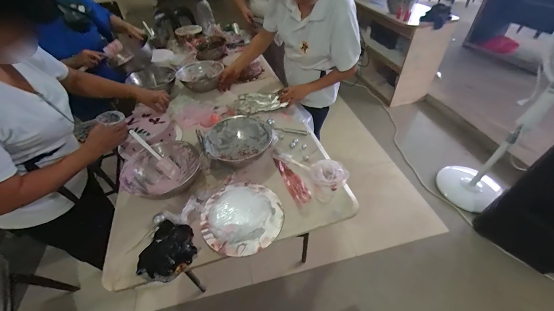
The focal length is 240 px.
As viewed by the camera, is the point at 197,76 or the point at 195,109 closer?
the point at 195,109

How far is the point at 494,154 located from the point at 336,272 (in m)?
1.147

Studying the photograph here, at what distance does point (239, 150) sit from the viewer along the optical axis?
91.4 cm

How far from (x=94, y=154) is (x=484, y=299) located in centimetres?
181.4

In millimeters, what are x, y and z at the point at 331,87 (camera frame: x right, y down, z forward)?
(256, -318, 1120)

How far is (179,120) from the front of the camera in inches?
42.33

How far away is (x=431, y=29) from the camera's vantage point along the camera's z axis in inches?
72.87

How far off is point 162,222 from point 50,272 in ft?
3.784

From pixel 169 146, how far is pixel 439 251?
147.7 cm

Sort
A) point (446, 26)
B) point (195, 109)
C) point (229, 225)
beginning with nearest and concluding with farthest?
point (229, 225) < point (195, 109) < point (446, 26)

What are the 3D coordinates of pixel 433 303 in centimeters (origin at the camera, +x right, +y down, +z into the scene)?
(78.7, 74.3, 120.2)

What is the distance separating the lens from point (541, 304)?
3.786 ft

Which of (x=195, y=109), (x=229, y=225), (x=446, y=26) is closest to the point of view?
(x=229, y=225)

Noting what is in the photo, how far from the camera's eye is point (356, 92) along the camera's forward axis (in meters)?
2.395

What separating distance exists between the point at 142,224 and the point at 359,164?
4.582 ft

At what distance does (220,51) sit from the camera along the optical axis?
1.535 metres

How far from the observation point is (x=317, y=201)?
0.742 m

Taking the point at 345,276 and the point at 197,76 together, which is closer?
the point at 197,76

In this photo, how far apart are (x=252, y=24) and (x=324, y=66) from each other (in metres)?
0.918

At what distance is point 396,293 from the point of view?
50.02 inches

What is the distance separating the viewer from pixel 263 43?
111.0 centimetres

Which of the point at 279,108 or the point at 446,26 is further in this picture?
the point at 446,26

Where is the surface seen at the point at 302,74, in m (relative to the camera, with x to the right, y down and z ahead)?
(0.119, -0.382, 1.127)
